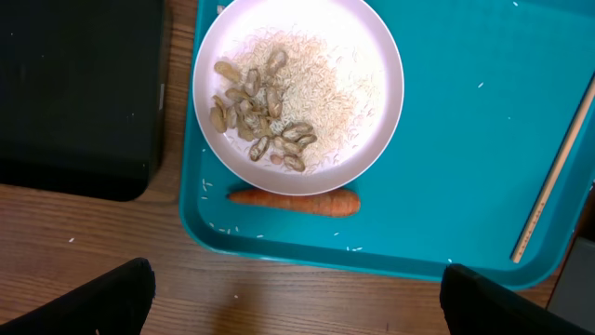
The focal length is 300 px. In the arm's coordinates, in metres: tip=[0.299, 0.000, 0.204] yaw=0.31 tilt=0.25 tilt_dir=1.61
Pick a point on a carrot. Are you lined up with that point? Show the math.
Carrot: at (336, 204)
Spot straight below the gripper: (283, 158)
Offset right in the image ≈ 0.050 m
Offset up in the image ≈ -0.042 m
Image right, in the arm's axes = (cos(yaw), sin(yaw)) = (cos(0.31), sin(0.31)) = (0.952, 0.305)
Image up, in the arm's axes = (-sin(yaw), cos(yaw)) = (-0.305, 0.952)
Move = offset right × image right + offset up × image up = 0.050 × (0.952, 0.305) + (-0.042) × (-0.305, 0.952) = (0.060, -0.025) m
New position = tip + move = (0.299, 0.000) + (0.060, -0.025) = (0.359, -0.025) m
Length of the move = √(0.060² + (-0.025)²) = 0.065 m
Lined up (within 0.02 m)? 0.065 ≥ 0.02, so no
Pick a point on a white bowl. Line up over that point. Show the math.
White bowl: at (356, 27)
Spot straight below the gripper: (283, 158)
Offset right in the image ≈ 0.065 m
Offset up in the image ≈ 0.119 m
Image right, in the arm's axes = (cos(yaw), sin(yaw)) = (cos(0.31), sin(0.31)) = (0.952, 0.305)
Image up, in the arm's axes = (-sin(yaw), cos(yaw)) = (-0.305, 0.952)
Move = offset right × image right + offset up × image up = 0.065 × (0.952, 0.305) + 0.119 × (-0.305, 0.952) = (0.026, 0.133) m
New position = tip + move = (0.299, 0.000) + (0.026, 0.133) = (0.325, 0.133) m
Length of the move = √(0.026² + 0.133²) = 0.136 m
Lined up to begin with (within 0.02 m)? 0.136 ≥ 0.02, so no
